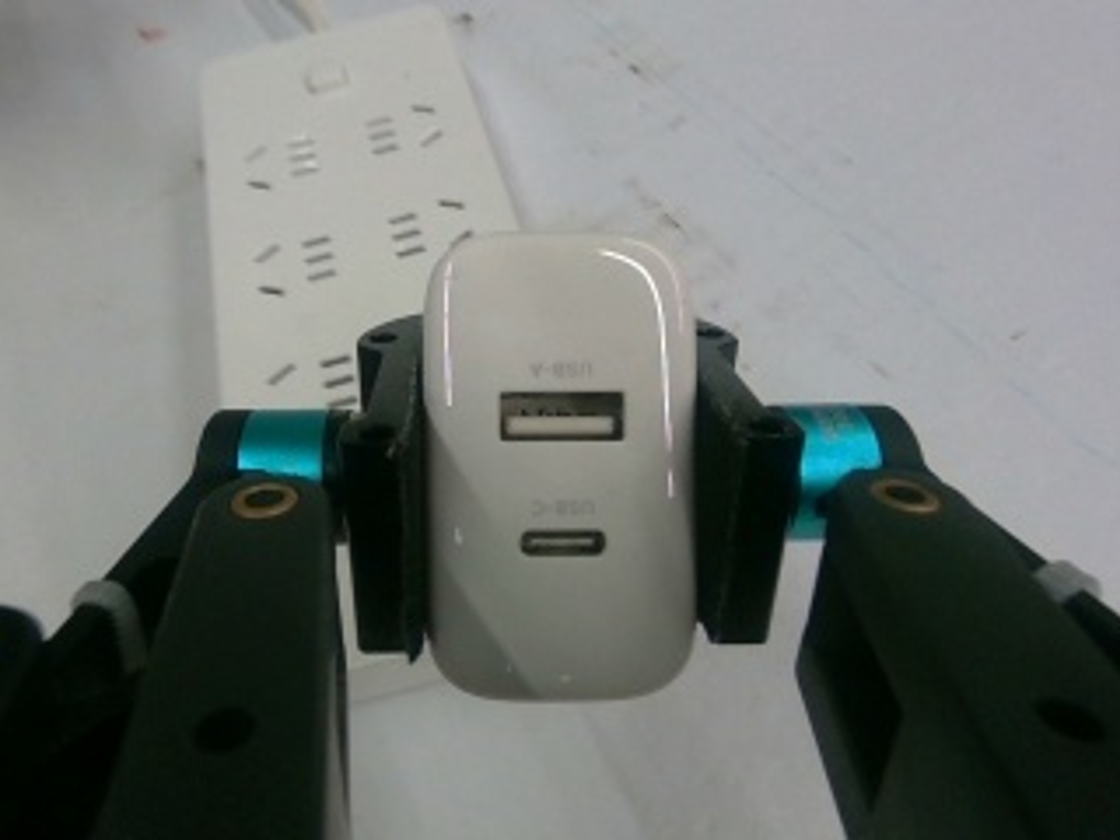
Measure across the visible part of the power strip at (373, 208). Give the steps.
Actual size ≈ 8.8 cm
Edges: (212, 219), (509, 200)
Apparent size = sqrt((509 - 212)^2 + (219 - 200)^2) = 298 px
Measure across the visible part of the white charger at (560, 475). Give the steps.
Actual size ≈ 5.8 cm
Edges: (560, 236), (560, 698)
Apparent size = 698 - 236 = 462 px
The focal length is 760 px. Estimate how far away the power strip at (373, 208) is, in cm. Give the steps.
Depth = focal length * actual size / apparent size = 760 * 8.8 / 298 = 22.4 cm
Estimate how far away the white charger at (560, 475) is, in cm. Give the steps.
Depth = focal length * actual size / apparent size = 760 * 5.8 / 462 = 9.5 cm
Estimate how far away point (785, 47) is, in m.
0.273
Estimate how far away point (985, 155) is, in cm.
23.9
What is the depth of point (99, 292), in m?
0.256
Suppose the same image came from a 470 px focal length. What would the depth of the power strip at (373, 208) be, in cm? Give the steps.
Depth = focal length * actual size / apparent size = 470 * 8.8 / 298 = 13.9 cm
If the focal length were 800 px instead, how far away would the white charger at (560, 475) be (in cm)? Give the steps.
Depth = focal length * actual size / apparent size = 800 * 5.8 / 462 = 10.0 cm
